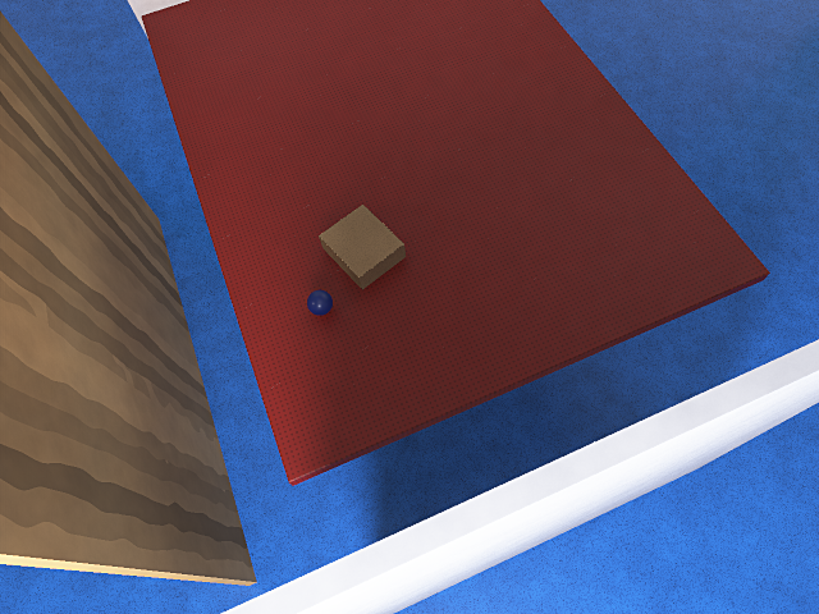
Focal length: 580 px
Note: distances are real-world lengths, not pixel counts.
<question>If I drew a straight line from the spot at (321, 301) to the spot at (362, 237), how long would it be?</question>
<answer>13.6 centimeters</answer>
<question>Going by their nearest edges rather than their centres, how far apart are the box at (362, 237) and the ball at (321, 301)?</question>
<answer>5.1 centimeters</answer>
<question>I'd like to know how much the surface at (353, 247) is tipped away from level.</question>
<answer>0 deg</answer>
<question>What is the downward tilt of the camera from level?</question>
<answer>63 deg</answer>
